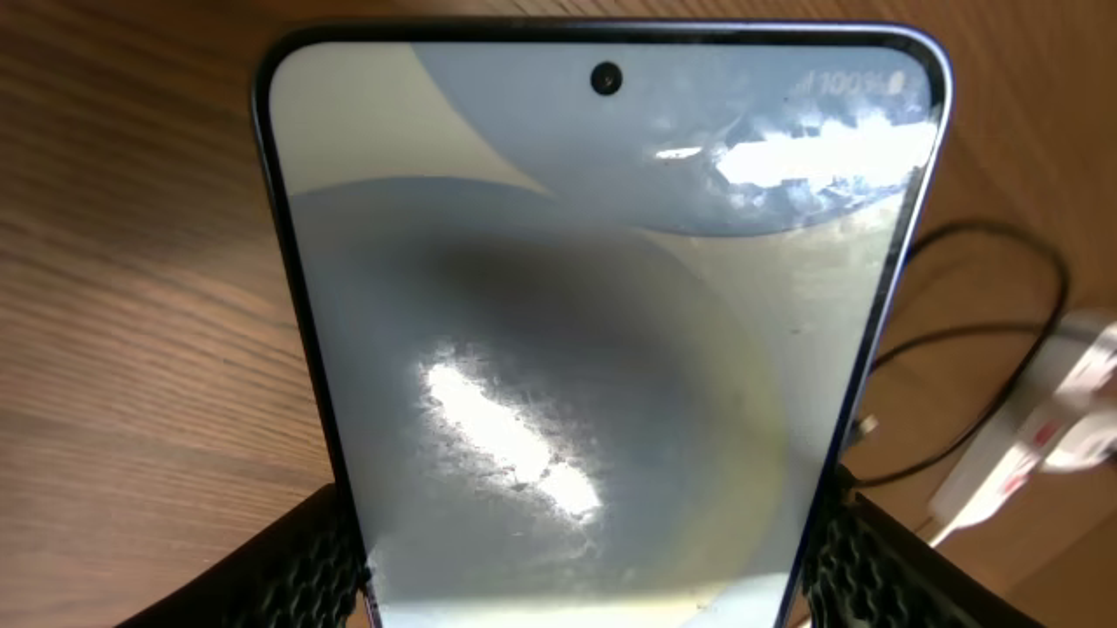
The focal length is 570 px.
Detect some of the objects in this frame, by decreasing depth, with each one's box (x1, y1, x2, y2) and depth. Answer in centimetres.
1. white power strip: [930, 314, 1117, 546], 39.3 cm
2. black cable: [871, 321, 1117, 372], 37.3 cm

